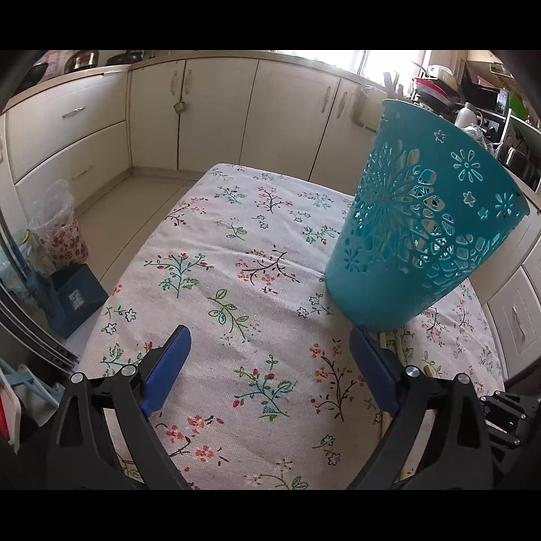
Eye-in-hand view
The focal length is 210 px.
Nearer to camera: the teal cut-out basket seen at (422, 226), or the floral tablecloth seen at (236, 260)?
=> teal cut-out basket
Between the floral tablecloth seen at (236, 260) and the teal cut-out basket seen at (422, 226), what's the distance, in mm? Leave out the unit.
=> 143
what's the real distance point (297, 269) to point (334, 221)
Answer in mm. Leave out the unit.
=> 110
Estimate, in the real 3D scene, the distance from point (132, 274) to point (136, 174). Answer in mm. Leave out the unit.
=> 1343
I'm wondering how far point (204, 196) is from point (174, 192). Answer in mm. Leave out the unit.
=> 936
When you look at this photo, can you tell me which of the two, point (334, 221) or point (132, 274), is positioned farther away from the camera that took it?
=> point (334, 221)
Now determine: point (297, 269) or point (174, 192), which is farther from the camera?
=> point (174, 192)
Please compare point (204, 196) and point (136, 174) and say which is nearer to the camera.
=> point (204, 196)
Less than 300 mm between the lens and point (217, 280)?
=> Yes.
